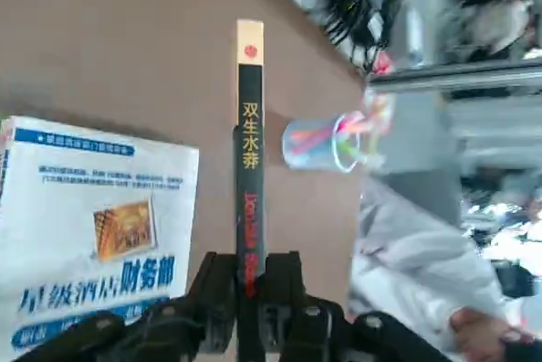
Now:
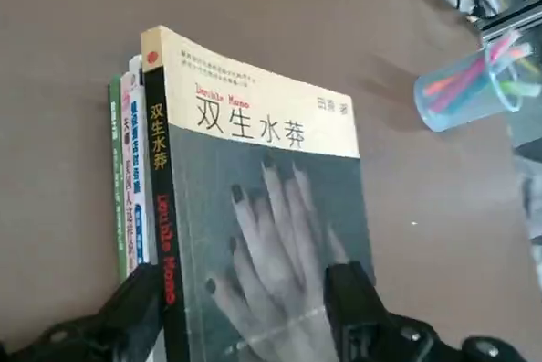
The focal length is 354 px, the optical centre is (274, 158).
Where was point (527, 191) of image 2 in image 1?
[372, 217]
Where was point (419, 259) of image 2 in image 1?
hidden
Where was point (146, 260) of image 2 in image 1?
out of view
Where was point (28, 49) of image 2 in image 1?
out of view
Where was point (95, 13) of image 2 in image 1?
out of view
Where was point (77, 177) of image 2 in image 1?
out of view
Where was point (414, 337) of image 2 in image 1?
on the gripper
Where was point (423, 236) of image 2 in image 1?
hidden
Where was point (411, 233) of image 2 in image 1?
hidden
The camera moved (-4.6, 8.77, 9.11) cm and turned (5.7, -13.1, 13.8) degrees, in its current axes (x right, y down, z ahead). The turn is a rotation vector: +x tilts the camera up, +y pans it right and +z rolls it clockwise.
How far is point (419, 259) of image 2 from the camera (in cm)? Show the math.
Same point in image 1: hidden, so can't triangulate
Estimated depth ~ 39.3 cm
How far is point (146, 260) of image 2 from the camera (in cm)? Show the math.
Same point in image 1: out of view, so can't triangulate
Estimated depth ~ 17.0 cm
